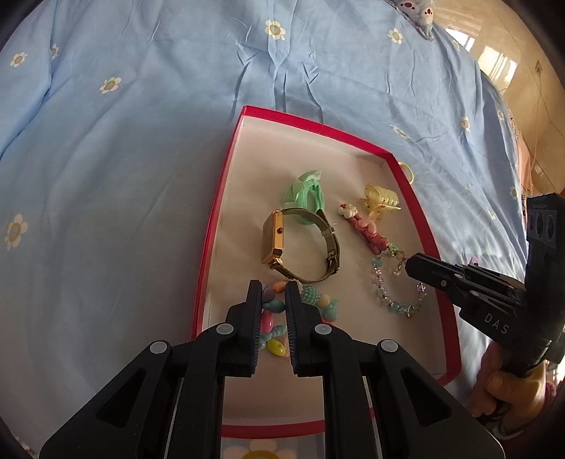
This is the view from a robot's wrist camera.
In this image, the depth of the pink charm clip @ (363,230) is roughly 18.7 cm.
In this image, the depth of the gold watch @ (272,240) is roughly 14.0 cm.
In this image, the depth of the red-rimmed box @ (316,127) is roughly 24.0 cm.
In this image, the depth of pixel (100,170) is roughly 17.3 cm.
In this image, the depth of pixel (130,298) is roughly 11.7 cm.
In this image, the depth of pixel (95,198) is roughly 15.6 cm.
